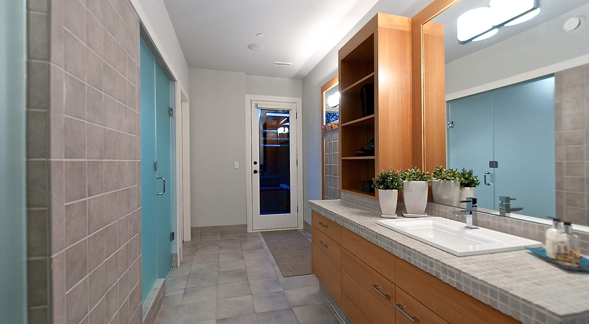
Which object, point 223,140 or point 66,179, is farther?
point 223,140

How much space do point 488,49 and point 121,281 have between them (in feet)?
7.36

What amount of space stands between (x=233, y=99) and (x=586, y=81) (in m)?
3.97

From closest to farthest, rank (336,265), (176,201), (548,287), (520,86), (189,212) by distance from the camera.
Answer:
(548,287), (520,86), (336,265), (176,201), (189,212)

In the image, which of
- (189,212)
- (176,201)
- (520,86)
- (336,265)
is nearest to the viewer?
(520,86)

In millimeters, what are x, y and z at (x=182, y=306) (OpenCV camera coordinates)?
(-909, 1173, 2236)

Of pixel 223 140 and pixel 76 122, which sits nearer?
pixel 76 122

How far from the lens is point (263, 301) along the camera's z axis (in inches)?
91.3

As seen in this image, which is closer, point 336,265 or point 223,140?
point 336,265

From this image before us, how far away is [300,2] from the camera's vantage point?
2.51m

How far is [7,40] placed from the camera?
2.44ft

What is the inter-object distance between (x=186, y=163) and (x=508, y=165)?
3761mm

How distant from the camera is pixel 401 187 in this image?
1.78m

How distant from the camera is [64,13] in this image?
87 cm

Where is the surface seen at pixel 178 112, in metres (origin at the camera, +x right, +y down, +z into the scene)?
(-1.32, -0.56, 3.12)

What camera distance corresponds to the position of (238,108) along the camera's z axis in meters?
4.40

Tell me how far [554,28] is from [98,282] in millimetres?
2171

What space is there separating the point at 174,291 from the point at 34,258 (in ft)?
6.39

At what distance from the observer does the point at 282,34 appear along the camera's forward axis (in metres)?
3.13

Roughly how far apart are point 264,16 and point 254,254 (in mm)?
2725

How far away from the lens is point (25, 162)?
79cm

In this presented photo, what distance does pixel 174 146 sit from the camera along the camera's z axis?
299cm

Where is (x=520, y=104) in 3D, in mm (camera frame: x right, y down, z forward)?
(1081, -276, 1321)
